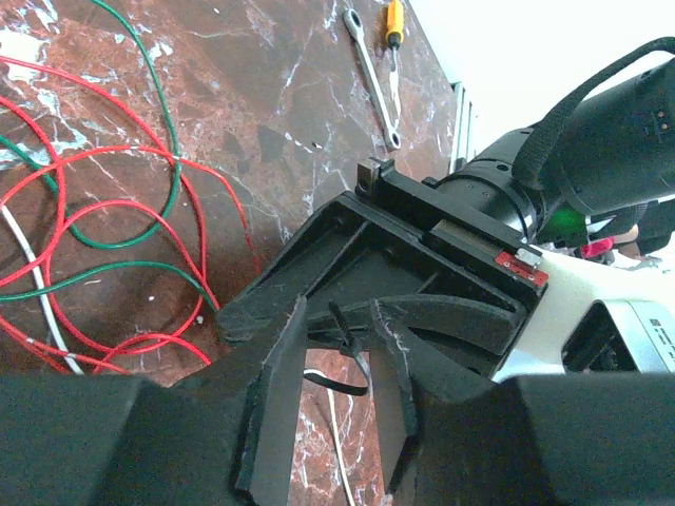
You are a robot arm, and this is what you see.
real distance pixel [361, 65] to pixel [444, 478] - 40 centimeters
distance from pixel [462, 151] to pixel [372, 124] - 28 centimeters
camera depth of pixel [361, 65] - 39 centimeters
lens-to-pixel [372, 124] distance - 38 centimeters
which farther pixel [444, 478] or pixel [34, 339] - pixel [34, 339]
